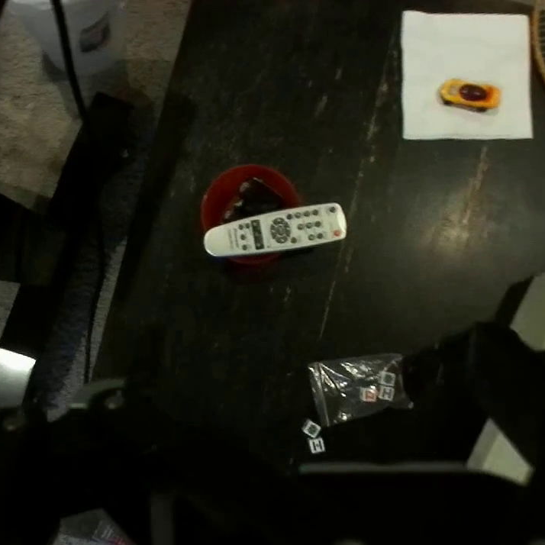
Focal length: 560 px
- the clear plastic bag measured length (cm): 11
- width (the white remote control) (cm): 4
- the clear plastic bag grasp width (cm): 7
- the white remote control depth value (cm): 63
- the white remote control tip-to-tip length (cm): 16
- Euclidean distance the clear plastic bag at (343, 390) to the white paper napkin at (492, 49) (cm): 47
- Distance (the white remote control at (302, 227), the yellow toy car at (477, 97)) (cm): 29
